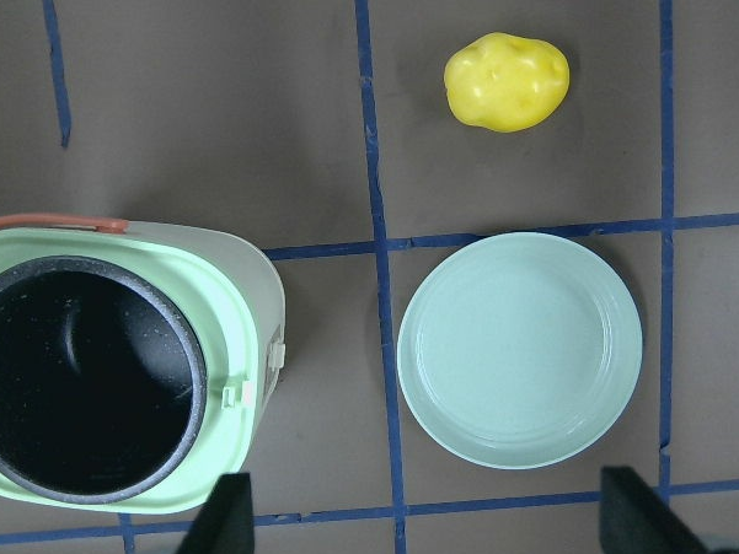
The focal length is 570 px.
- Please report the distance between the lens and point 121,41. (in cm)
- 45.2cm.
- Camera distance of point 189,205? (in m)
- 0.472m.
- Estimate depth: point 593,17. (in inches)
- 17.4in.
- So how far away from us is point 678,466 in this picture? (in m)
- 0.504m.
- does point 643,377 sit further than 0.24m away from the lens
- Yes.
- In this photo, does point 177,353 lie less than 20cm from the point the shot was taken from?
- No.
